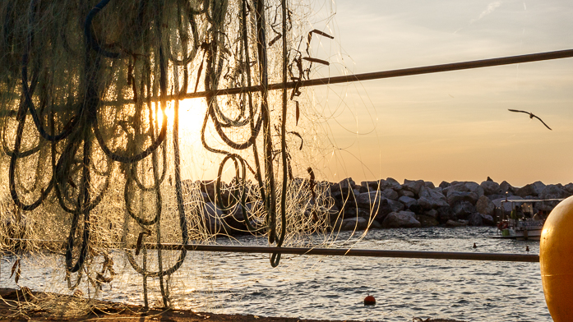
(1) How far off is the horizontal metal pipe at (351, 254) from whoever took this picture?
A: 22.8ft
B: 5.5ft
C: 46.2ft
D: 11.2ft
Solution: B
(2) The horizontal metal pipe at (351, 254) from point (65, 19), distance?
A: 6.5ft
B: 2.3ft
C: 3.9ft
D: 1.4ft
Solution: B
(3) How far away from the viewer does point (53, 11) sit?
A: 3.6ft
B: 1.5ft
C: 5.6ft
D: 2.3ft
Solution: C
